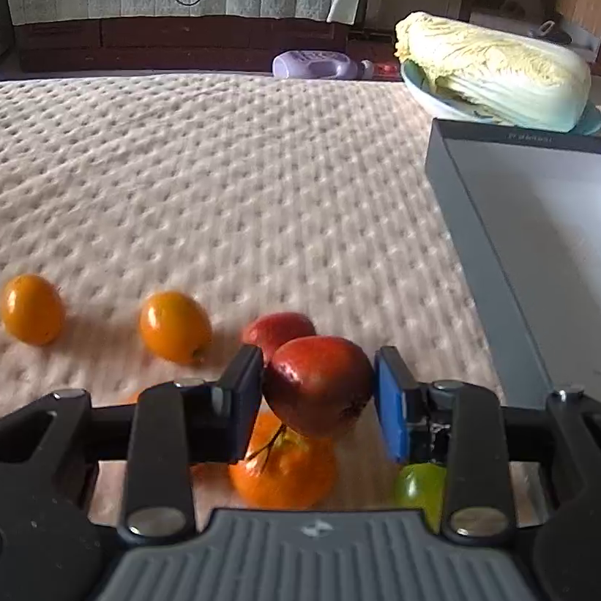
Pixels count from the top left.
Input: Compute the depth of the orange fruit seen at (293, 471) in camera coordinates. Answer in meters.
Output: approx. 0.176 meters
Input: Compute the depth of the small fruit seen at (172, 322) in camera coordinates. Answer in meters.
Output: approx. 0.233 meters
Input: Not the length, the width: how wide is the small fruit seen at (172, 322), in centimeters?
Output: approx. 3.5 centimeters
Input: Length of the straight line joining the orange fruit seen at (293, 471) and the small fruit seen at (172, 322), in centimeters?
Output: approx. 9.0 centimeters
